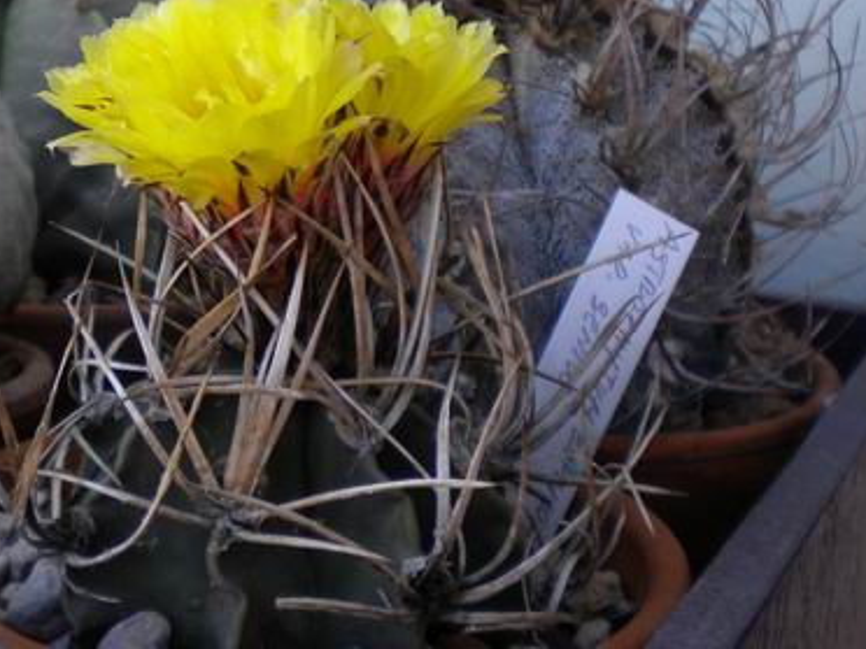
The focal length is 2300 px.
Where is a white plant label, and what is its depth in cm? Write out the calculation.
Pixel: (599, 345)
Edges: (534, 526), (650, 205)
Span in the image = sqrt((650 - 534)**2 + (526 - 205)**2) = 341 px
Real span ~ 5.2 cm
Distance = focal length * real span / span in the image = 2300 * 5.2 / 341 = 35.1 cm
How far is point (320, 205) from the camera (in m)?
0.309
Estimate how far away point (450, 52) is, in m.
0.307
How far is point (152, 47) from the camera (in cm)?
30.1
